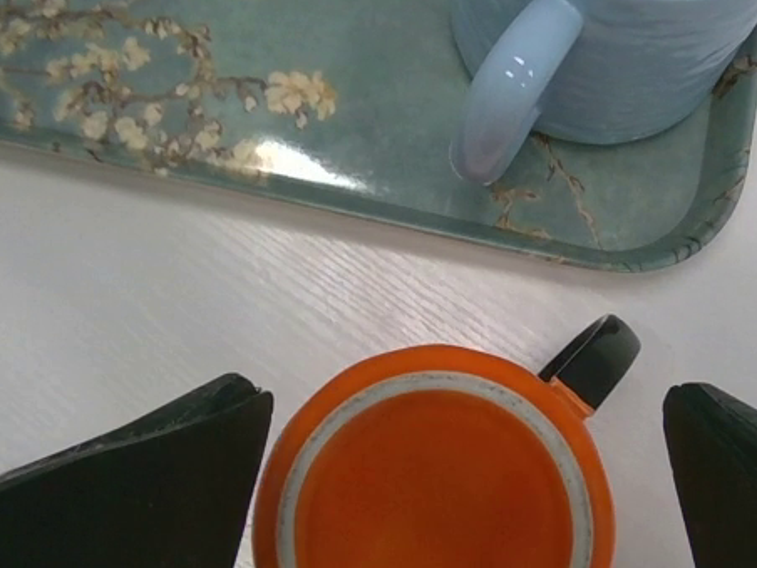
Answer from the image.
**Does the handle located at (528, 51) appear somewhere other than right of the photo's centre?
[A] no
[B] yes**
[A]

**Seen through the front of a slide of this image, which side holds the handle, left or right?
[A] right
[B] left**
[A]

